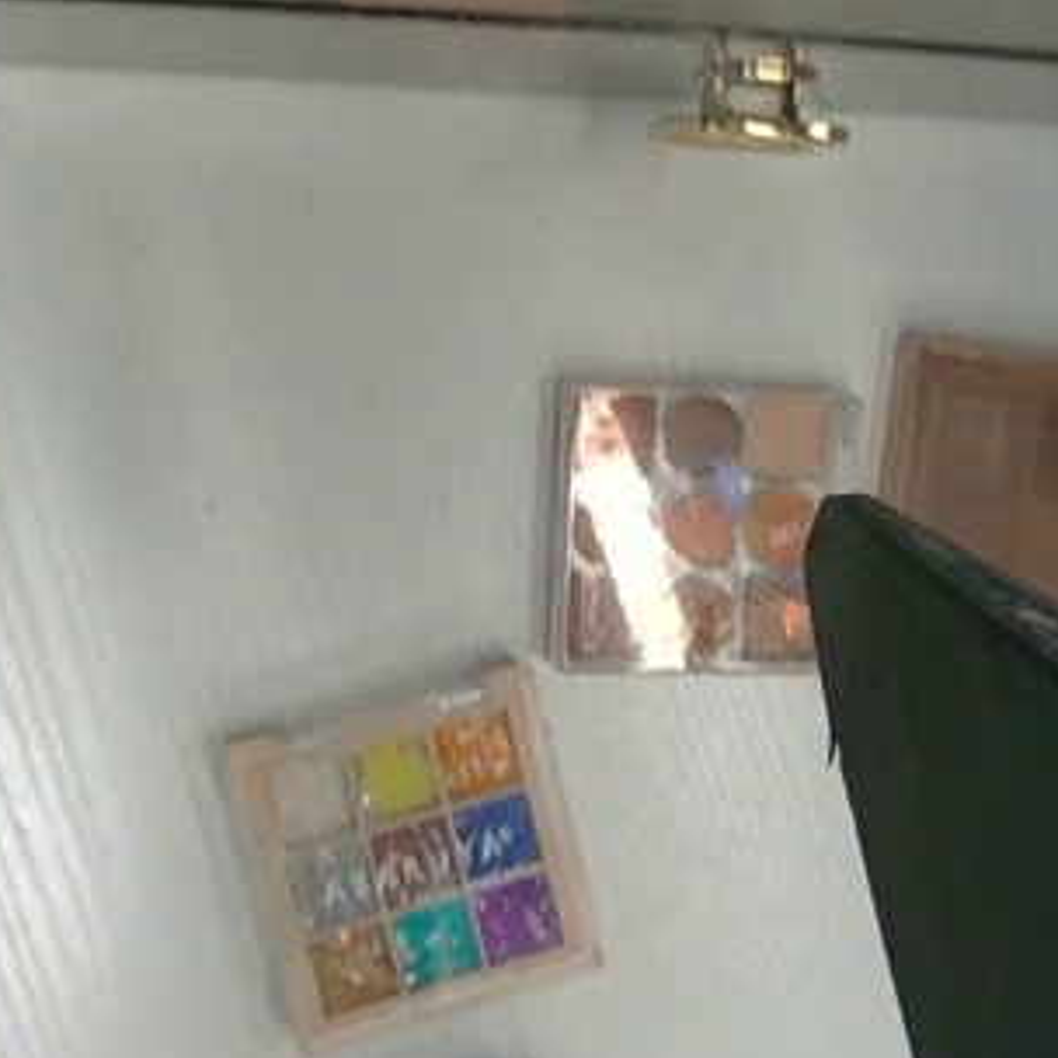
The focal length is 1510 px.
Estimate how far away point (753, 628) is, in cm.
34.6
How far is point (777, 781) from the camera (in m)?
0.352
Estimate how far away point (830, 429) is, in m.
0.350
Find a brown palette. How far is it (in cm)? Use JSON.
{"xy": [1028, 433], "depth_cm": 35.6}
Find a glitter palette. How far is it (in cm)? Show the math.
Pixel: (405, 805)
Edge pixels: (369, 710), (456, 1004)
Size in the image = √((456 − 369)² + (1004 − 710)²) = 307 px
Physical size ≈ 6.9 cm
Distance from the camera = focal length × physical size / size in the image = 1510 × 6.9 / 307 = 33.9 cm
